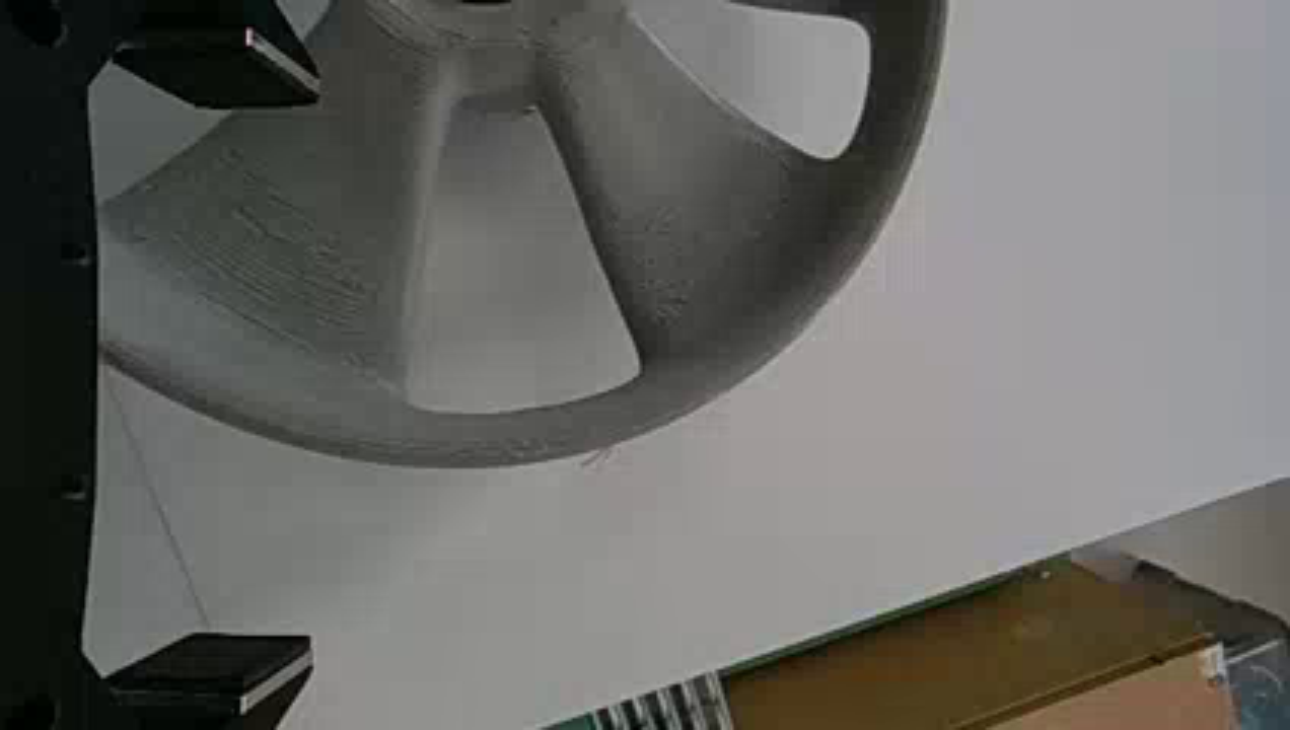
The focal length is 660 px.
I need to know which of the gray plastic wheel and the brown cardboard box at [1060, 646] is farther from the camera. the brown cardboard box
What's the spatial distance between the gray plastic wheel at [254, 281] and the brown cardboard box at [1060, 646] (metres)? around 1.354 metres
